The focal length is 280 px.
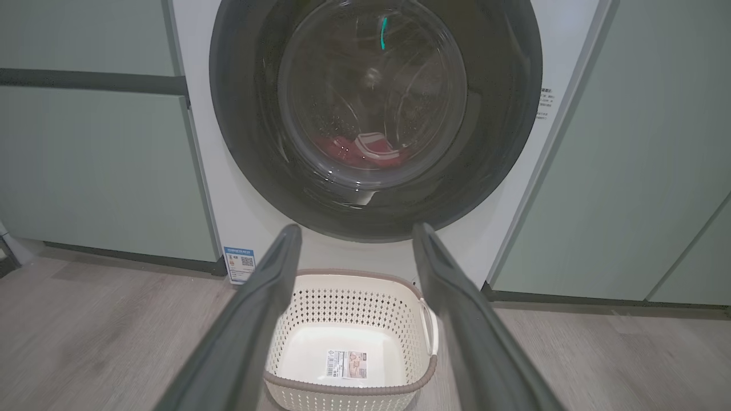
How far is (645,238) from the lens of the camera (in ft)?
1.991

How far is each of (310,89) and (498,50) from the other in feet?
1.027

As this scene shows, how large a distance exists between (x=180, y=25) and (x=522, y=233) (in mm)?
737

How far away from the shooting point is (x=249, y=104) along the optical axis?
45.5 centimetres

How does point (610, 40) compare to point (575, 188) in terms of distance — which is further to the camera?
point (575, 188)

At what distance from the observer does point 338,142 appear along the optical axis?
612 millimetres

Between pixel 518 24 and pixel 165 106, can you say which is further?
pixel 165 106

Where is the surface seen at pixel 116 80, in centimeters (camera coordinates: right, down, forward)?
(-44.7, -24.5, 48.2)

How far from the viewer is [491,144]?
0.459 metres

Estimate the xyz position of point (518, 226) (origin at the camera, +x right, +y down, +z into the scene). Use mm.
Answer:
(330, 20, 600)

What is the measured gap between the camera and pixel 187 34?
1.387ft

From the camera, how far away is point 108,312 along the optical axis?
25.81 inches

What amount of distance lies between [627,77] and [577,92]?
8.2cm

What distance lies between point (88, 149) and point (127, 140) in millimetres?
101

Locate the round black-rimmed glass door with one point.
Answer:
(372, 103)

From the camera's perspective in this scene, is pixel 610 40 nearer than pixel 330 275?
Yes

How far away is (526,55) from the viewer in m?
0.384

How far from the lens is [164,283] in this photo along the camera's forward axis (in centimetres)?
74.8
